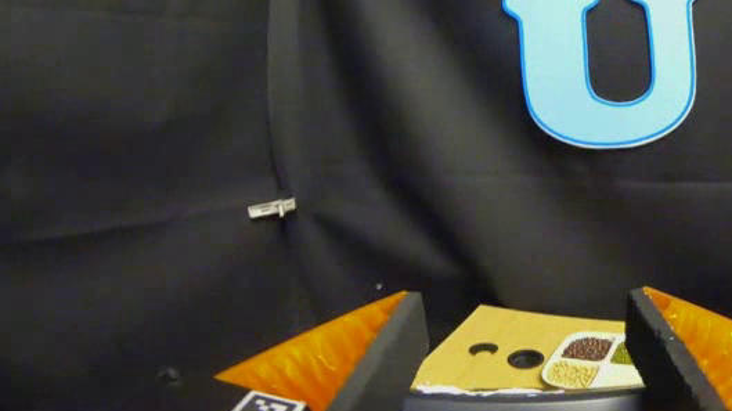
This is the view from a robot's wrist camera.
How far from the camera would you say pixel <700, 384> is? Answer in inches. 3.0 inches or so.
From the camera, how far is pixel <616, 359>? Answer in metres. Pixel <616, 359> sits about 0.567 metres away.
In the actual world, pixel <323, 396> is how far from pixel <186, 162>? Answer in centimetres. About 75.5 centimetres, straight-line.
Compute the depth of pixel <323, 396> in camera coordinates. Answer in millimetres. Its depth is about 106 millimetres.
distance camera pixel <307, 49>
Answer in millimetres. 861 millimetres, roughly.
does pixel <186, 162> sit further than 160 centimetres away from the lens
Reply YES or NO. NO
